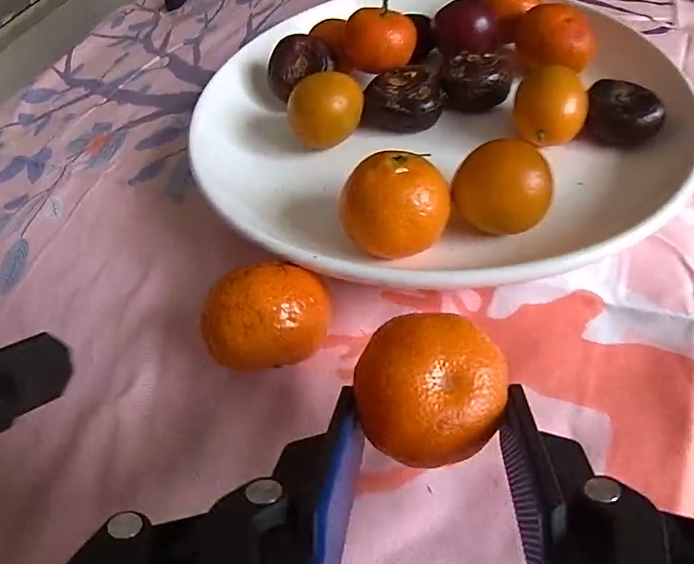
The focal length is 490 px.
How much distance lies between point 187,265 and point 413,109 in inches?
5.03

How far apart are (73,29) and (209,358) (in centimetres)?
138.7

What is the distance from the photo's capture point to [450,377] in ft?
0.34

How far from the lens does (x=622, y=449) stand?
0.425 ft

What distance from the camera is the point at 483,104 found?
22.6 centimetres

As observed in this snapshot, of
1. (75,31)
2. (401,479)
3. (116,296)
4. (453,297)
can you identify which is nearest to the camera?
(401,479)

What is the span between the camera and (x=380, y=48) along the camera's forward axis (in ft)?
0.75

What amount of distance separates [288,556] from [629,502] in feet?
0.19

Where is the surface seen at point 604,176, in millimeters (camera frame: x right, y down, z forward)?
(115, -49, 193)

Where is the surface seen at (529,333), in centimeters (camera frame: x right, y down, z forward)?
(6.5, 1.9, 16.4)

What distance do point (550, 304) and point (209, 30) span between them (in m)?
0.39

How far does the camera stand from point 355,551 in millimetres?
133

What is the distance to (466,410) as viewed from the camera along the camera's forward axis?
0.10 metres

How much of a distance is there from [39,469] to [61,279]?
10.4 cm

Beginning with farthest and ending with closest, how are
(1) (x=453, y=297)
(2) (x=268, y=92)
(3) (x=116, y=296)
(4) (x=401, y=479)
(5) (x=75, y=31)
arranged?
1. (5) (x=75, y=31)
2. (2) (x=268, y=92)
3. (3) (x=116, y=296)
4. (1) (x=453, y=297)
5. (4) (x=401, y=479)

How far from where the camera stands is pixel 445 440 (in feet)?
0.34

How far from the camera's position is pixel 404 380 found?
0.11 metres

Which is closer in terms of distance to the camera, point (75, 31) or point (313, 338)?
point (313, 338)

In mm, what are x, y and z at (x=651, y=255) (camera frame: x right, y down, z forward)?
(123, -11, 169)

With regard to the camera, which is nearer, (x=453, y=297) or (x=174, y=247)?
(x=453, y=297)

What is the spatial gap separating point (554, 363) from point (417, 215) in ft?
0.23

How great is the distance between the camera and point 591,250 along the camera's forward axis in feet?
0.45

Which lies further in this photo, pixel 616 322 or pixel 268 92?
pixel 268 92
